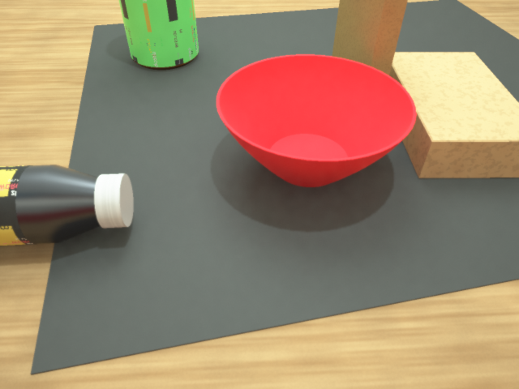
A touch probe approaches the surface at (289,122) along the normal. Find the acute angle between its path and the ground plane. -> 39 degrees
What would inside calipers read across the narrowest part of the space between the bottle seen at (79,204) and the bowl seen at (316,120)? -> 63 mm
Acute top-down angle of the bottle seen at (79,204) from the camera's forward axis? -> 85 degrees
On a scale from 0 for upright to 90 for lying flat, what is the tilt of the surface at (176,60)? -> 0 degrees
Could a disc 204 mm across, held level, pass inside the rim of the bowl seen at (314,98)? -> no
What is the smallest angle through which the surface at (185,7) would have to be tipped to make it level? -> 90 degrees
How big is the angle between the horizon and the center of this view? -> 44 degrees
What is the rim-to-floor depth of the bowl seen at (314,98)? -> 46 mm
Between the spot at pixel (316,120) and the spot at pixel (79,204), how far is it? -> 174 mm
